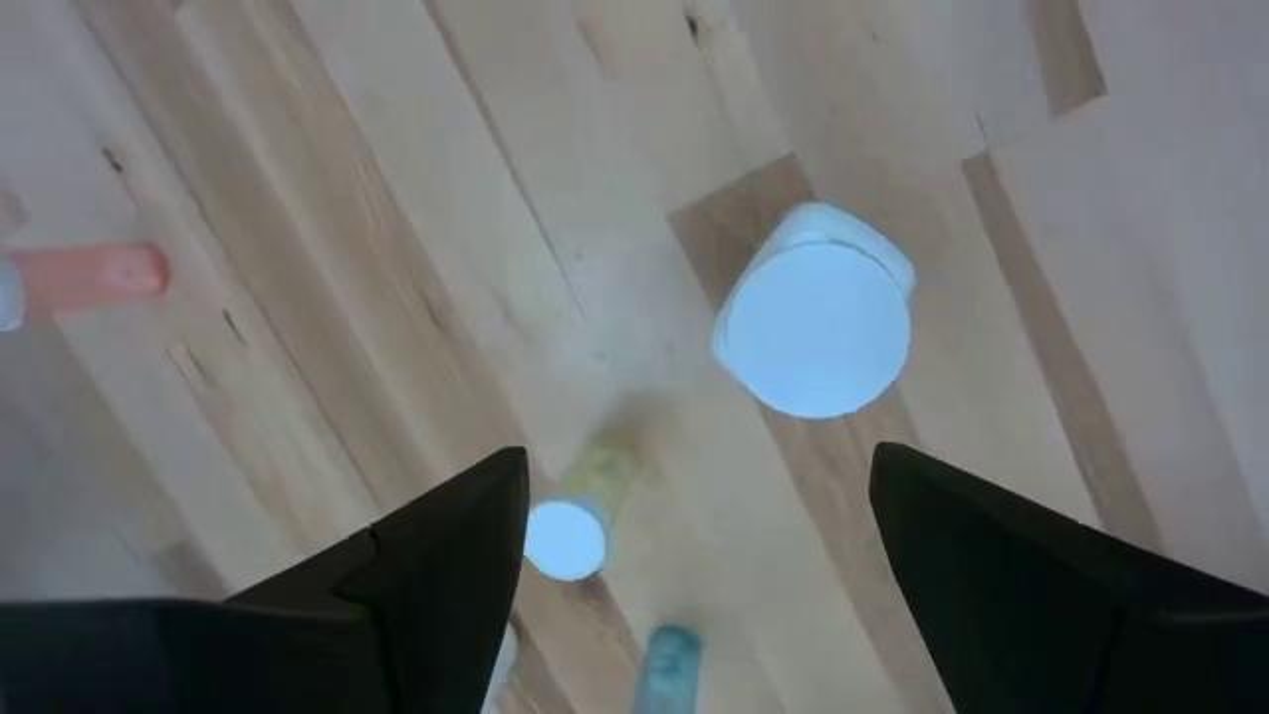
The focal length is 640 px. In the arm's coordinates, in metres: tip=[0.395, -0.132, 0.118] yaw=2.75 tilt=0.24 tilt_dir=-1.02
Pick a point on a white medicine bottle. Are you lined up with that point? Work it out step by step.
White medicine bottle: pixel (813, 314)
Where the gripper would land: (736, 346)
Error right in the picture ≈ 0.021 m
Error up in the picture ≈ 0.023 m
Picture right, in the arm's axes = (cos(yaw), sin(yaw)) = (cos(2.75), sin(2.75)) = (-0.924, 0.382)
Picture up, in the arm's axes = (-sin(yaw), cos(yaw)) = (-0.382, -0.924)
Move = error right * picture right + error up * picture up = 0.021 * (-0.924, 0.382) + 0.023 * (-0.382, -0.924) = (-0.028, -0.013) m
Goal = tip + move = (0.395, -0.132) + (-0.028, -0.013) = (0.367, -0.145) m
Distance to move = sqrt((-0.028)^2 + (-0.013)^2) = 0.031 m
Lined up (within 0.02 m)? 0.031 >= 0.02, so no
